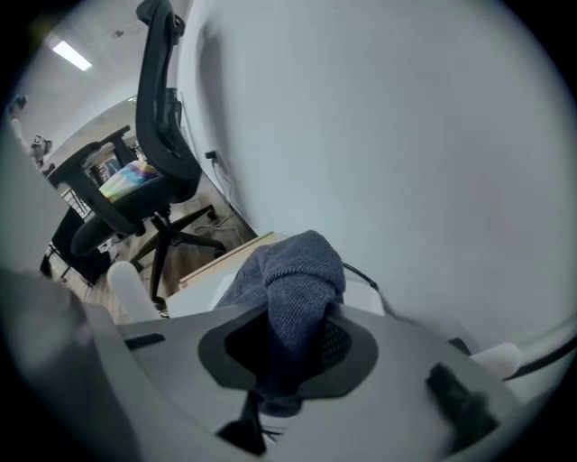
The range offset of point (233, 213) beyond point (323, 277) is 0.824 metres.
By my estimate, point (172, 265) is 0.639 metres from the camera.
The camera sees point (311, 130) at a depth of 0.157 metres.
Of point (391, 256) and point (298, 212), nearest the camera position is point (391, 256).
The camera depth at point (325, 197) is 0.199 metres.
